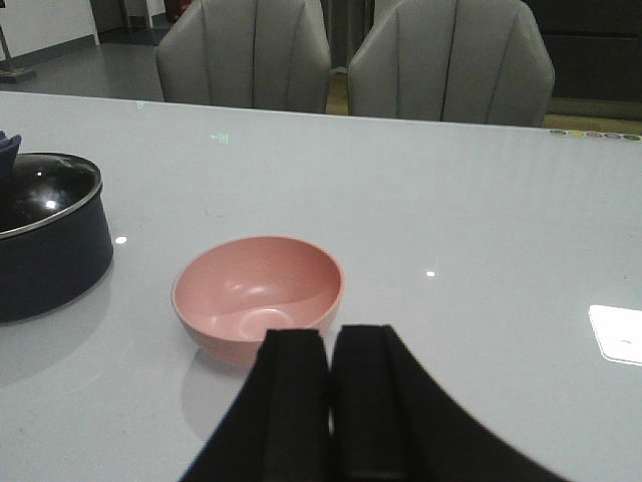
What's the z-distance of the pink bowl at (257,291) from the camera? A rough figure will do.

44 cm.

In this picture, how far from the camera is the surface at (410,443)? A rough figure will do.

8 cm.

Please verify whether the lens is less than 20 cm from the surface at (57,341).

No.

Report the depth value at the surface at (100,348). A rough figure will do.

41 cm.

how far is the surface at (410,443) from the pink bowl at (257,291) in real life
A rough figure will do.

37 cm.

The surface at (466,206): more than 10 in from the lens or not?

Yes.

